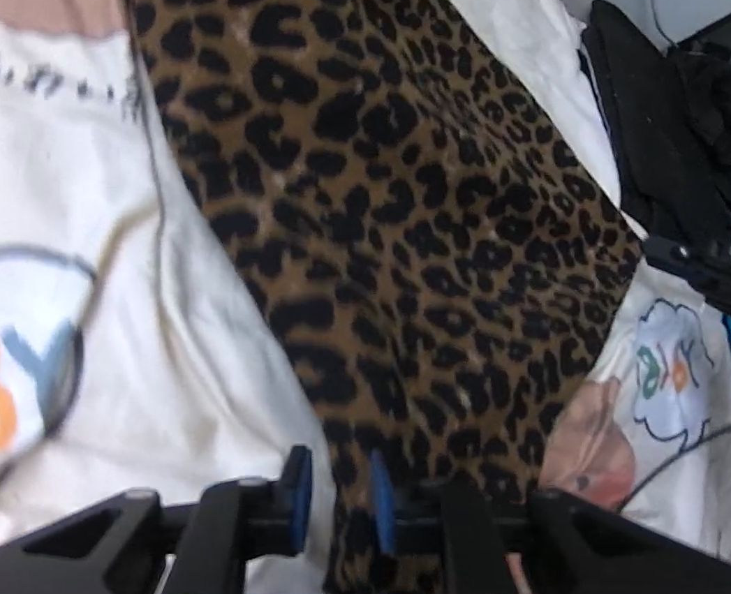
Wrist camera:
- distance from camera to point [365, 229]?
- 25.3 centimeters
- How much depth separates point [100, 525] from point [116, 426]?
- 9.5 centimeters
- whats closer to the camera point [100, 459] or point [534, 254]
- point [100, 459]
- how far is it point [534, 254] to point [100, 459]
- 27.7 centimeters
- Point [696, 332] or point [530, 191]: which one is nearer the camera?
- point [530, 191]
